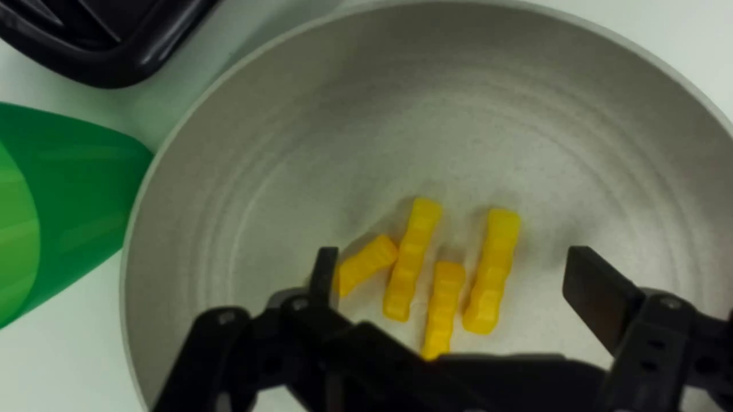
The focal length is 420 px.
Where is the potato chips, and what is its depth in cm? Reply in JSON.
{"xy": [413, 260], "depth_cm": 17.7}
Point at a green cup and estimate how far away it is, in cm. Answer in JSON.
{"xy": [79, 194], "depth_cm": 14.5}
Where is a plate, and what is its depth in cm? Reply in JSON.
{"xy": [367, 131], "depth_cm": 17.6}
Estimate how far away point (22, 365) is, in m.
0.235
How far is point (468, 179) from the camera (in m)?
0.175
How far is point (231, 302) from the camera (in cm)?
19.2
